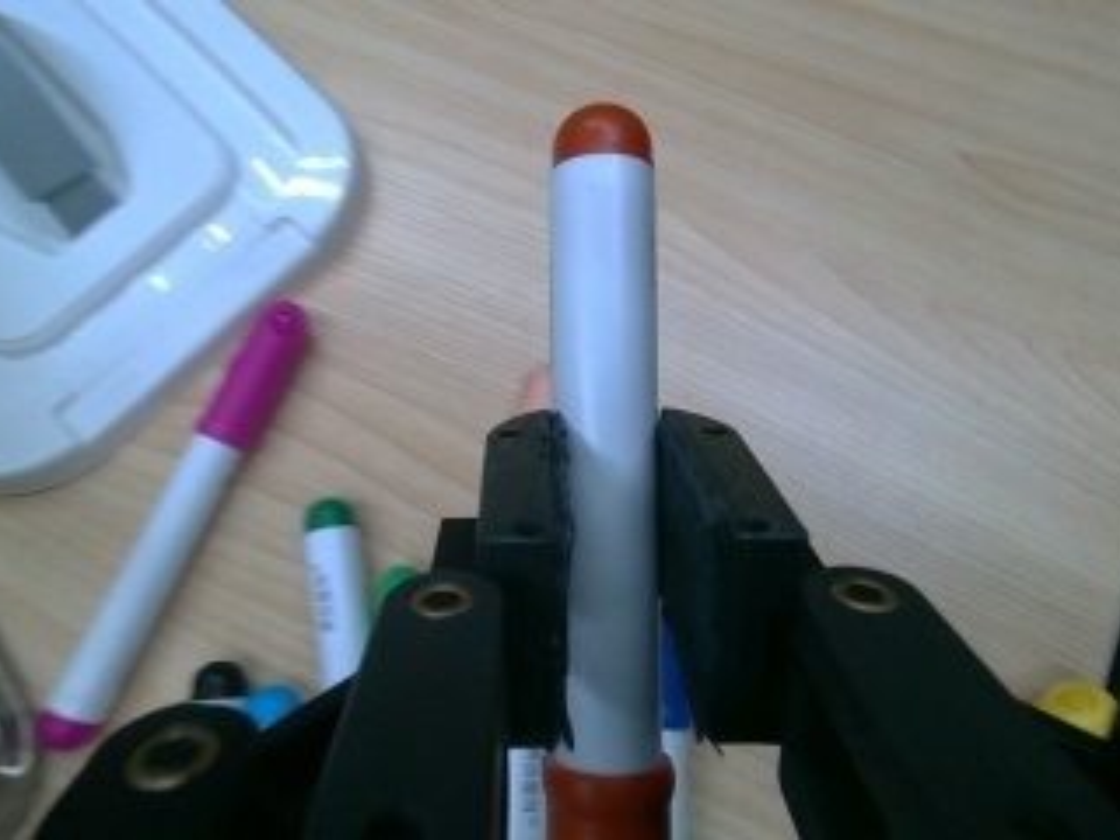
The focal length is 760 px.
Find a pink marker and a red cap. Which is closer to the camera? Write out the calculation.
Pink marker: at (260, 369), depth ~ 22.3 cm
Red cap: at (600, 131), depth ~ 10.3 cm
Depths: 10.3 < 22.3
Answer: red cap
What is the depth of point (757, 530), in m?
0.075
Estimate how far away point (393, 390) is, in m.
0.234
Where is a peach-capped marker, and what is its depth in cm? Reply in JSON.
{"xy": [610, 764], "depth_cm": 9.2}
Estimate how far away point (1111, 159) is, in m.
0.242
